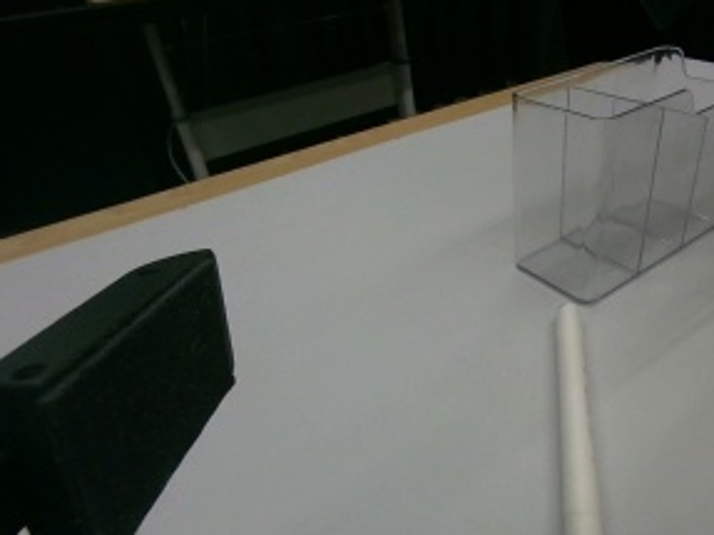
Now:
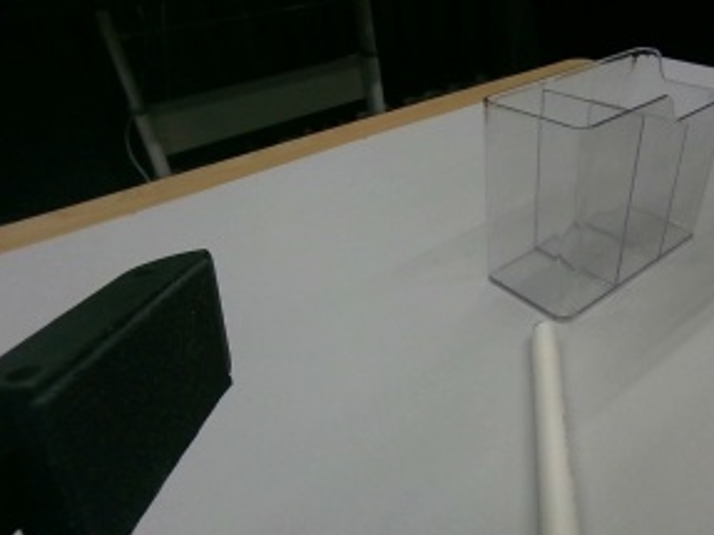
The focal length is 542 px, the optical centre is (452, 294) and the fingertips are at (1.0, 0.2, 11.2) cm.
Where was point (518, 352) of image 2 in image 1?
[542, 335]
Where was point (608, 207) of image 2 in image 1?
[631, 201]
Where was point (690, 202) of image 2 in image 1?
[711, 195]
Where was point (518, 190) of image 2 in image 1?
[545, 183]
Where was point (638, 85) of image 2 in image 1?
[660, 82]
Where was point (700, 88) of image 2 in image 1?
out of view
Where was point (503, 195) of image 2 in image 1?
[530, 188]
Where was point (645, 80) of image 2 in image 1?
[668, 78]
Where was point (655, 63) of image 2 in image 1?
[677, 61]
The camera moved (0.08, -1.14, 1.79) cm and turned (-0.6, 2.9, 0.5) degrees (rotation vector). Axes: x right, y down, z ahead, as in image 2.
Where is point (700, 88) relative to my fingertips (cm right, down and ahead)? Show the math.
Same point in image 1: out of view, so can't triangulate
Estimated depth ≈ 29.4 cm
Right of the camera = (x - centre x) × depth / focal length = (700 - 452) × 29.4 / 542 = 13.5 cm
Down from the camera = (y - centre y) × depth / focal length = (88 - 294) × 29.4 / 542 = -11.2 cm
From the fingertips = (right, down, depth) - fingertips = (13.5, -11.2, 29.4) - (1.0, 0.2, 11.2) = (12.5, -11.4, 18.2) cm
Between the fingers? no
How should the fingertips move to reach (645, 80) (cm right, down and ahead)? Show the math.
Same point in image 1: (668, 78)
Lens distortion: small
Corrected for the turn = (668, 78) rotated by (0.6, -2.9, -0.5) degrees = (636, 74)
Parallax in x = 636 - 645 = -9 px, too small to triangulate
Estimated depth ≈ 31.5 cm
Right of the camera = (x - centre x) × depth / focal length = (645 - 452) × 31.5 / 542 = 11.2 cm
Down from the camera = (y - centre y) × depth / focal length = (80 - 294) × 31.5 / 542 = -12.4 cm
From the fingertips = (right, down, depth) - fingertips = (11.2, -12.4, 31.5) - (1.0, 0.2, 11.2) = (10.2, -12.6, 20.3) cm
Between the fingers? no
